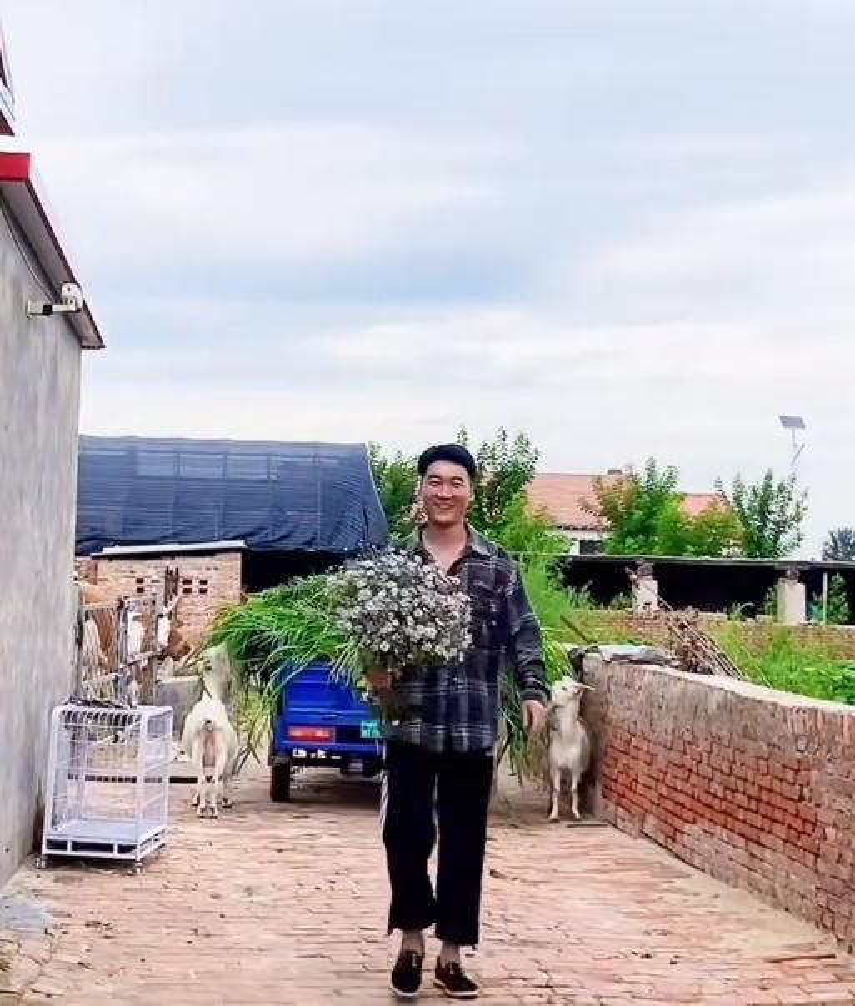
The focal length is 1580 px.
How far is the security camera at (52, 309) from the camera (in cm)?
780.5
